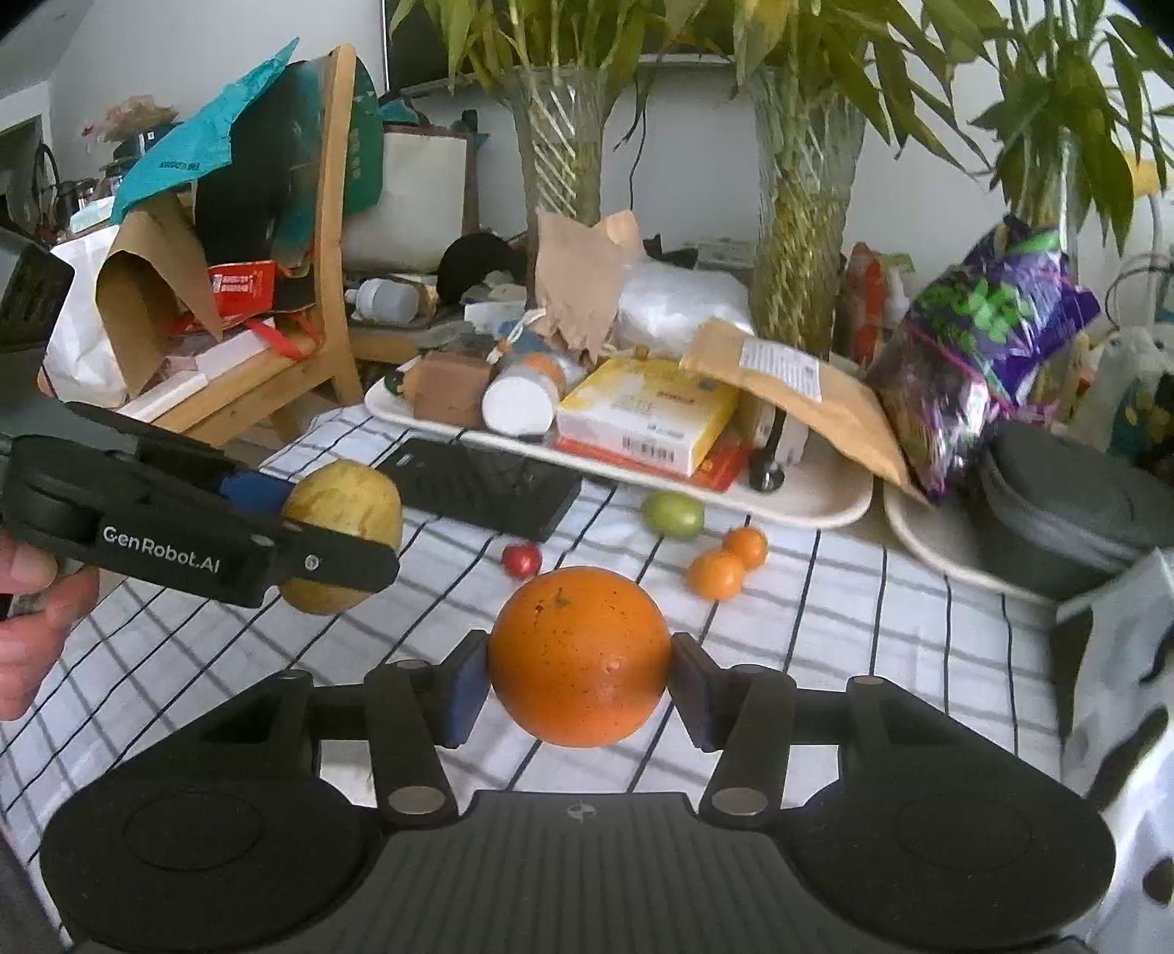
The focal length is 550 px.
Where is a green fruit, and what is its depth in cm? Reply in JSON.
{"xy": [674, 514], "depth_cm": 32.4}
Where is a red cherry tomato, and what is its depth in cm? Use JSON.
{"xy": [523, 558], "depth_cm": 30.5}
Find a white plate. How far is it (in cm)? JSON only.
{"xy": [825, 492], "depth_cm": 35.6}
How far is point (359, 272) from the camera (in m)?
0.886
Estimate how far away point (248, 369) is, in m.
0.667
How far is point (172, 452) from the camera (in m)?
0.173
